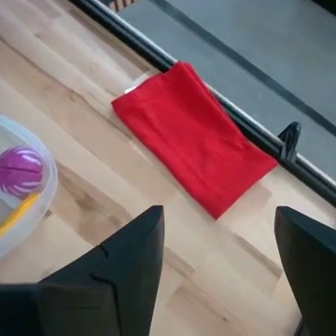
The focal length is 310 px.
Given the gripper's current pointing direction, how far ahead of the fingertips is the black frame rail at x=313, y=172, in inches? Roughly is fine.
Approximately 13 inches
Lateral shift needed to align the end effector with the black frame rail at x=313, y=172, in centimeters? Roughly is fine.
16 centimeters right
